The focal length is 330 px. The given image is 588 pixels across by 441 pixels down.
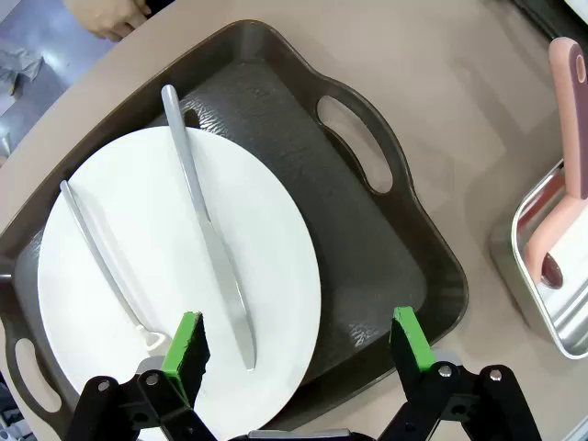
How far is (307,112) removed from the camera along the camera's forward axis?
0.253 meters

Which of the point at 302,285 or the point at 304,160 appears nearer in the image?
the point at 302,285

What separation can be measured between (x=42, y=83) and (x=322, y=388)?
1915mm

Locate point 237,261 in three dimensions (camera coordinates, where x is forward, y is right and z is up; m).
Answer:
(0.232, -0.039, -0.025)

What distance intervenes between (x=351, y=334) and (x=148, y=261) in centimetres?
16.4

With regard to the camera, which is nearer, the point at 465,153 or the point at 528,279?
the point at 528,279

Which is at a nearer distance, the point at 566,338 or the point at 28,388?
the point at 566,338

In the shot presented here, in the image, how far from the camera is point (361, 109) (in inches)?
9.22

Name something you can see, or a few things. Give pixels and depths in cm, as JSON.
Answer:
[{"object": "knife", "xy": [207, 239], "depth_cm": 23.5}, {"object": "plate", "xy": [130, 294], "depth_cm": 24.3}, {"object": "fork", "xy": [96, 258], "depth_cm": 23.9}, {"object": "bare tray floor", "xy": [367, 249], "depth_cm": 23.6}]

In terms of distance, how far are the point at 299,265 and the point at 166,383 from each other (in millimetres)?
140

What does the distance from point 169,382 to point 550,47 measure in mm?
237

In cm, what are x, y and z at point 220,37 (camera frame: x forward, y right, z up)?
(23.7, -5.9, 15.3)

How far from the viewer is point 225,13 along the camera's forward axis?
0.898 ft

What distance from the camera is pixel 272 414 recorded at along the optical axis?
0.696 ft

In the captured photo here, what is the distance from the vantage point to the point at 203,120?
0.262 m

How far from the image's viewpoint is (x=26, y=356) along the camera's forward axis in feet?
0.860

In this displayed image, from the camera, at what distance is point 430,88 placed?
0.798 feet

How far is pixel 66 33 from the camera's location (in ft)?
4.294
